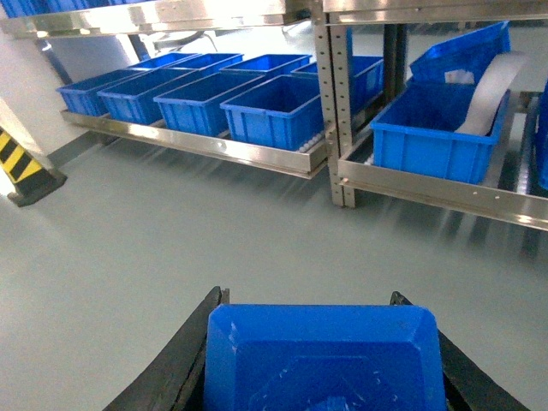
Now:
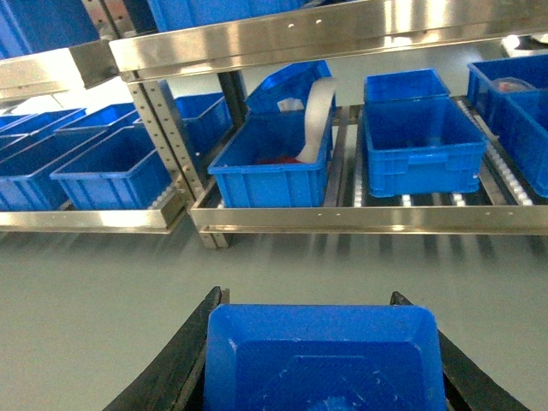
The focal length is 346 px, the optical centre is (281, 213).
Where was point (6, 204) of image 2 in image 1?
[176, 124]
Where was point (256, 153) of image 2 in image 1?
[408, 121]
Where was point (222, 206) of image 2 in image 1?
[369, 163]
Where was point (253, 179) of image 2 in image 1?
[413, 142]
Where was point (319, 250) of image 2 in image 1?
[451, 230]
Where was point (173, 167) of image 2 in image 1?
[330, 117]
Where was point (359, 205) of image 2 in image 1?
[523, 193]
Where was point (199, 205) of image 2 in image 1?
[347, 158]
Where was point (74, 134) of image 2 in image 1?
[236, 75]
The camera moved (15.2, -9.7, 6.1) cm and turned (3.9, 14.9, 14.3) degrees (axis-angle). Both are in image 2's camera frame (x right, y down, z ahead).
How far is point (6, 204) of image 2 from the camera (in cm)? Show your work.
Same point in image 1: (176, 124)
Lens distortion: small
With the camera's turn undone = (176, 124) rotated by (-3.9, -14.9, -14.3) degrees = (51, 183)
Parallax in x = 51 - 6 = 45 px
Pixels from centre = 51 - 281 = -230 px
Depth = (focal length * move right - pixels from centre * move ahead) / parallax = (346 * 15.2 - (-230) * 6.1) / 45 = (5259.2 - (-1403)) / 45 = 6662.2 / 45 = 148.0 cm
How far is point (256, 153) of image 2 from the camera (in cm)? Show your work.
Same point in image 1: (408, 121)
Lens distortion: small
With the camera's turn undone = (408, 121) rotated by (-3.9, -14.9, -14.3) degrees = (291, 134)
Parallax in x = 291 - 256 = 35 px
Pixels from centre = 291 - 281 = 10 px
Depth = (focal length * move right - pixels from centre * move ahead) / parallax = (346 * 15.2 - 10 * 6.1) / 35 = (5259.2 - 61) / 35 = 5198.2 / 35 = 148.5 cm
